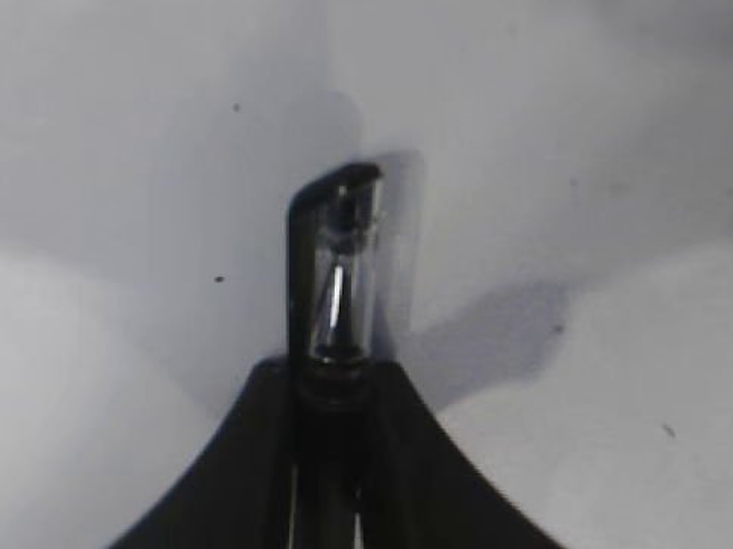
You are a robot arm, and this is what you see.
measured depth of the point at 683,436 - 13.0 cm
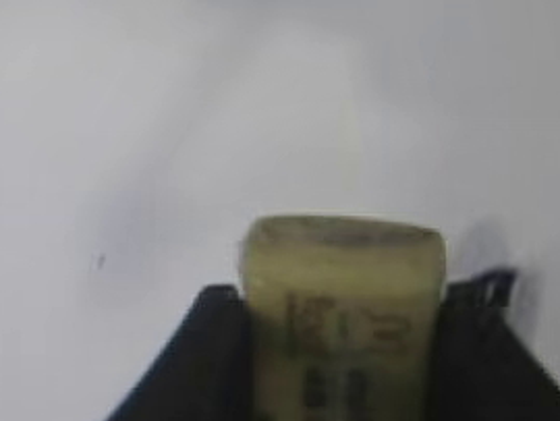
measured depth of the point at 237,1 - 22.6 cm
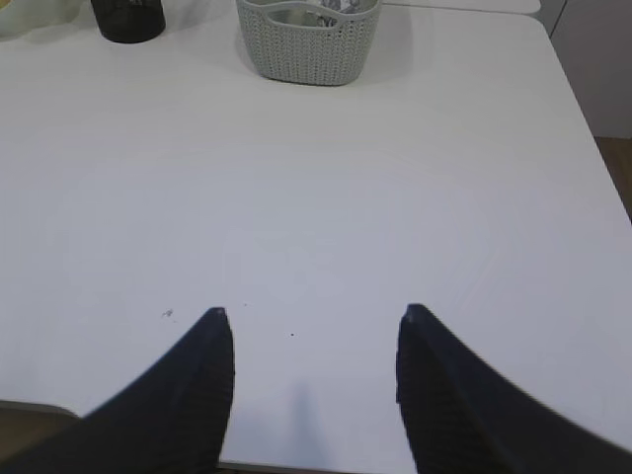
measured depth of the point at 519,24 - 65.7 cm
